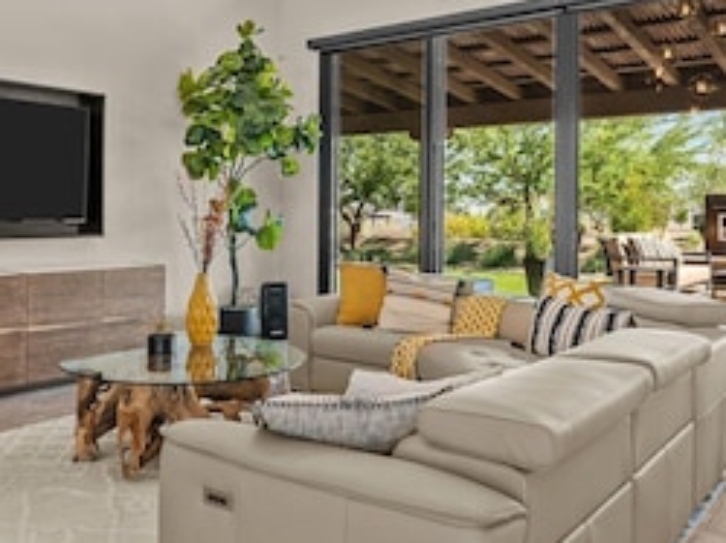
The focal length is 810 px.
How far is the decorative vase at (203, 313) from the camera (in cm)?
412.1
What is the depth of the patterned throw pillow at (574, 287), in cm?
440.2
